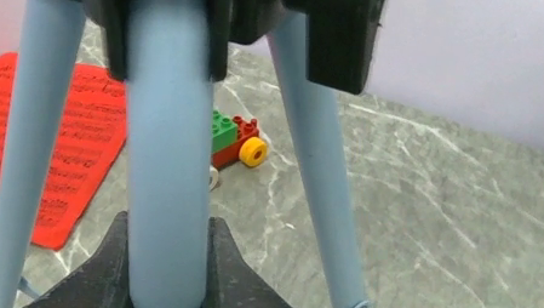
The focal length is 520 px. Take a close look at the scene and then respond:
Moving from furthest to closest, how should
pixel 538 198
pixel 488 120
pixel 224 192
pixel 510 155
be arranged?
pixel 488 120
pixel 510 155
pixel 538 198
pixel 224 192

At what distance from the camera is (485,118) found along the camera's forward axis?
0.639m

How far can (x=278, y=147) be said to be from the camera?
54.3 centimetres

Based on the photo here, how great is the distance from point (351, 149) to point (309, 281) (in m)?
0.187

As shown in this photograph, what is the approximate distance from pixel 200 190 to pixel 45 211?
0.375m

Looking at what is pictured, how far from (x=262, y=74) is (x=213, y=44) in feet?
1.857

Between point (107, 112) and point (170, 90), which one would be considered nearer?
point (170, 90)

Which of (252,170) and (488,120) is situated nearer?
(252,170)

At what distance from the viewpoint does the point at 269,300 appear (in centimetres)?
8.8

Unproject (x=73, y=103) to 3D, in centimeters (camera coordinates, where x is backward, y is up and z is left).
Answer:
(-55.8, 5.6, 22.0)

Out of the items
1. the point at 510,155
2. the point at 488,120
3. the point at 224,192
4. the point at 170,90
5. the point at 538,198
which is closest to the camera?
the point at 170,90

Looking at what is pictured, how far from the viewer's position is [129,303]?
0.093 m

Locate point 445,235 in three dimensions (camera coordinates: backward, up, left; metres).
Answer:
(-0.473, -0.071, -0.147)

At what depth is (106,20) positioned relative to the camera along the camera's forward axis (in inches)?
3.72

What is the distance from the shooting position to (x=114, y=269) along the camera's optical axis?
0.098 m

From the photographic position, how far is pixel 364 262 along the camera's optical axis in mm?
433

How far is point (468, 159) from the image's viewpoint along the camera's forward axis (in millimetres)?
569

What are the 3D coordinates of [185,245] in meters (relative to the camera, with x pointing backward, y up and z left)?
(-0.097, -0.017, 0.016)

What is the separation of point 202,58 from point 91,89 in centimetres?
52.8

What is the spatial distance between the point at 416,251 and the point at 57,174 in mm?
324

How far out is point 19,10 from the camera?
0.624m

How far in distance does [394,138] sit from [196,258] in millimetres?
506

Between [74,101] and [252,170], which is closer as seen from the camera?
[252,170]
